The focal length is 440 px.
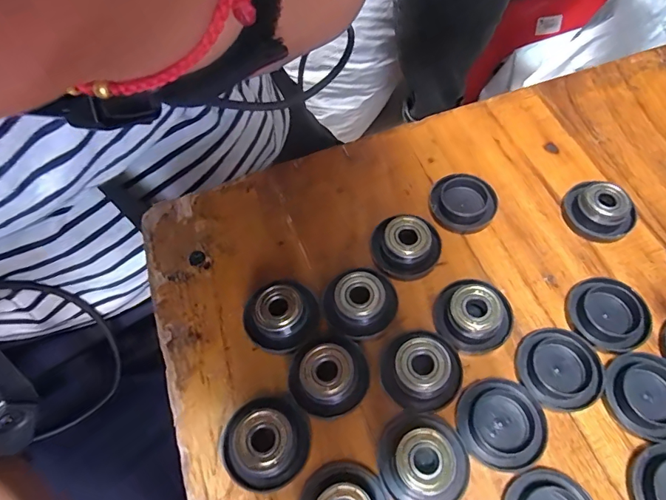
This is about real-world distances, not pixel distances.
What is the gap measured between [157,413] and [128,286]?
0.357 feet

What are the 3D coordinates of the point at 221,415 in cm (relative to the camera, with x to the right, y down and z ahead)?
(-4.4, 6.6, 17.8)

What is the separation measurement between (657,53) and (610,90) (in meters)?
0.047

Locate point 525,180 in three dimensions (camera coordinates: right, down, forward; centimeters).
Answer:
(10.1, -3.6, 22.5)

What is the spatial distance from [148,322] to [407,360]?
0.883ft

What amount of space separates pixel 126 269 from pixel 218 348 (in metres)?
0.149

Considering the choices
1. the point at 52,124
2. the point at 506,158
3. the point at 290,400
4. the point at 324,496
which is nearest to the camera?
the point at 324,496

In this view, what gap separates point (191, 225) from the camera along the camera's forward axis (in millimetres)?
224

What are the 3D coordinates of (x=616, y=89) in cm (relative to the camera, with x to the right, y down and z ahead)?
(16.9, -9.6, 25.5)

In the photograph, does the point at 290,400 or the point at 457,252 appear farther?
the point at 457,252

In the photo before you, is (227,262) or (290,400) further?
(227,262)

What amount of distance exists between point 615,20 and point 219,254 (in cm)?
54.9

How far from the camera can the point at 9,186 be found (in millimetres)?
203

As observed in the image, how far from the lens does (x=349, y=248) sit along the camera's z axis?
0.697 ft

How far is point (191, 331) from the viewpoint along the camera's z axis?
197 mm

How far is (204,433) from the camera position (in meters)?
0.175

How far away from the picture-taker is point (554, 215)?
21.3 centimetres

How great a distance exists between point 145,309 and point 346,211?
212mm

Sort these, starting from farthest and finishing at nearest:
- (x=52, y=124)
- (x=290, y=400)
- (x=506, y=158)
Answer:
(x=506, y=158)
(x=52, y=124)
(x=290, y=400)

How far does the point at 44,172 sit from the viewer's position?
210 mm

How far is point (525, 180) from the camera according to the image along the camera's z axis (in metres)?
0.226

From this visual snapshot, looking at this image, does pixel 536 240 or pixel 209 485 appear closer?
pixel 209 485

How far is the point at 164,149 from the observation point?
0.955 ft
